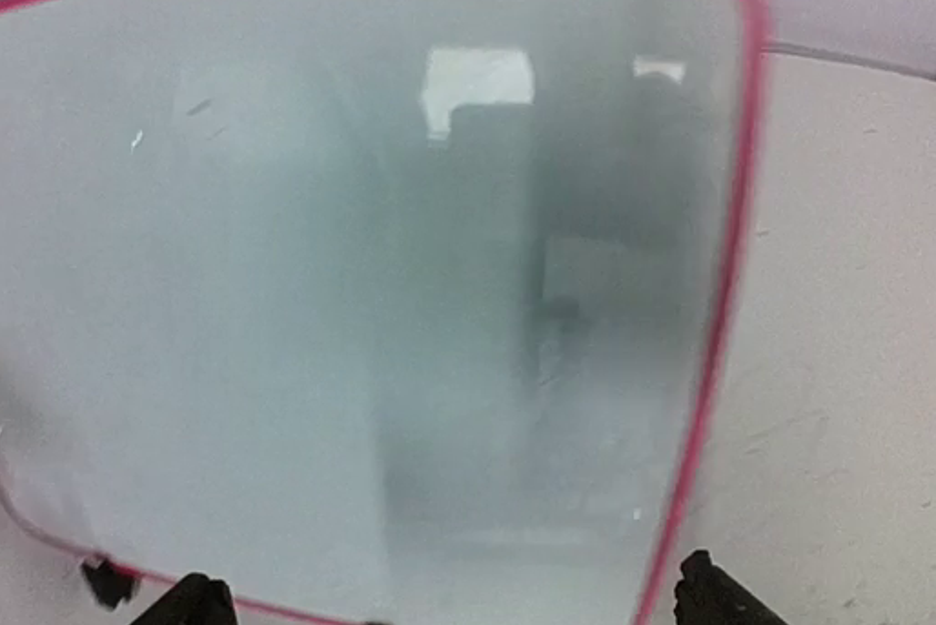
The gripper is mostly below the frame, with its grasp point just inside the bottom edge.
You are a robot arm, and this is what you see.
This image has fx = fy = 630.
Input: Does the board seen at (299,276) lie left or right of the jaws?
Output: left
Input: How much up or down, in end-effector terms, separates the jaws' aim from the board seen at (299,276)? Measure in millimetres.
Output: up: 13 mm
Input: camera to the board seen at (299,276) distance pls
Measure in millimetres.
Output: 178 mm
